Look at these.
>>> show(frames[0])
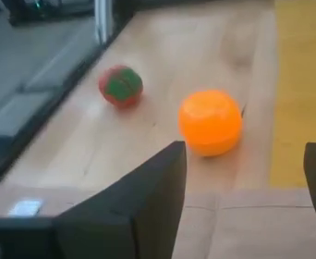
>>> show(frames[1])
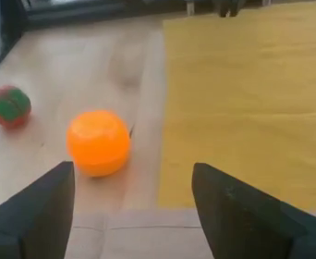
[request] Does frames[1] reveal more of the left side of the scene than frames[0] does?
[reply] no
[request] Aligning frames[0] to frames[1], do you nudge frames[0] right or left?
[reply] left
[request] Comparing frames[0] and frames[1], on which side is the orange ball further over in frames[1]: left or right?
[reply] left
